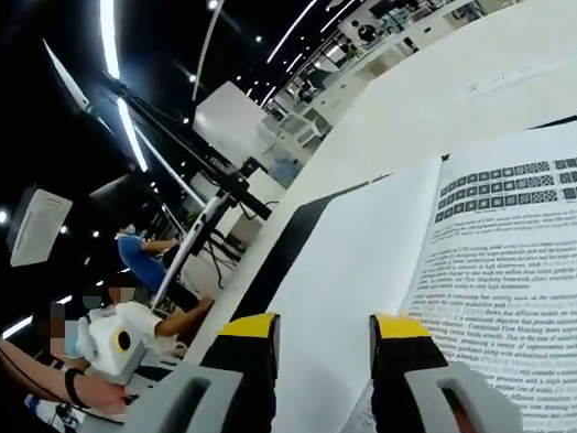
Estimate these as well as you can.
Query: Please tell me the depth of point (460, 170) as seen from the camera. Tell me briefly.
Result: From where the picture was taken, point (460, 170) is about 146 mm away.
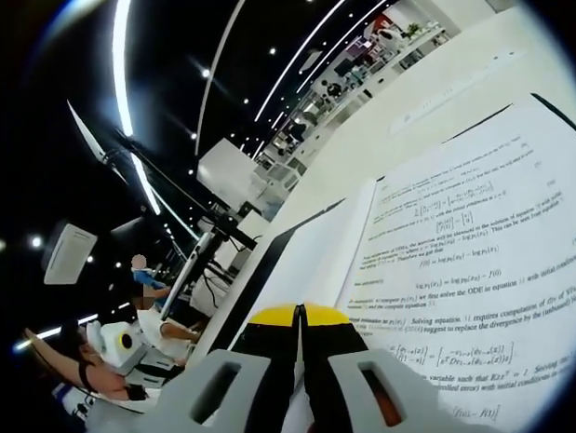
Query: Please tell me the depth of point (338, 87) as seen from the camera. Tell me briefly.
Result: From where the picture was taken, point (338, 87) is about 4560 mm away.
